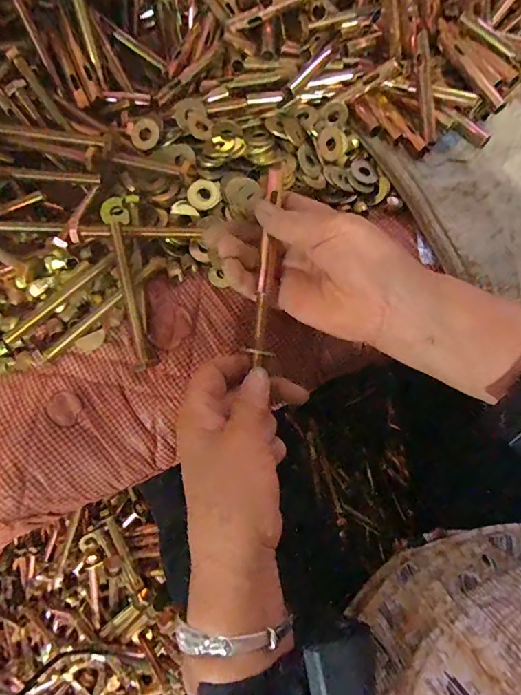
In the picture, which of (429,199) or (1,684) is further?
(1,684)

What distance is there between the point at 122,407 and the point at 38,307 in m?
0.099

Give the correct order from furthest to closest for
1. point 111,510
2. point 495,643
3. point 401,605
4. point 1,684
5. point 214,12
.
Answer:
point 1,684 > point 111,510 > point 214,12 > point 401,605 > point 495,643

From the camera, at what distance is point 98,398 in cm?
31.2

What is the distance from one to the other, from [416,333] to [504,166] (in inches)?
7.61

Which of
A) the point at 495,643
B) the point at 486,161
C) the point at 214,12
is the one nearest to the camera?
the point at 495,643

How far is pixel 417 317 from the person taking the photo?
0.811 ft

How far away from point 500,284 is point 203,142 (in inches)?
10.09

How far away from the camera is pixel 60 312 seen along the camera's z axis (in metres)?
0.321

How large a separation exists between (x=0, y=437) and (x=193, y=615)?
18.0 centimetres

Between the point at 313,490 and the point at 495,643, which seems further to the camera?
the point at 313,490

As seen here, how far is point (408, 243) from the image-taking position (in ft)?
1.118

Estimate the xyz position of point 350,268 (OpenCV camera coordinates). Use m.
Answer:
(0.052, -0.046, 0.250)

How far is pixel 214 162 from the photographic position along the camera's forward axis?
0.332 metres

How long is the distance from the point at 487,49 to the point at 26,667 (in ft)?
3.080

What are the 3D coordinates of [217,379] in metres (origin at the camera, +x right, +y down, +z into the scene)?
(-0.027, 0.020, 0.272)

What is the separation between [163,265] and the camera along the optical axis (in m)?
0.332

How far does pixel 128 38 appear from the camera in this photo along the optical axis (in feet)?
1.242

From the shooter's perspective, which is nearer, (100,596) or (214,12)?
(214,12)

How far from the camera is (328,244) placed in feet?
0.826

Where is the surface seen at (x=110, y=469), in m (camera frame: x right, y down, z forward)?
(-0.109, 0.088, 0.312)

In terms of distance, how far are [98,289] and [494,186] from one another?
1.044 feet

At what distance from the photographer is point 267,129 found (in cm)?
33.3
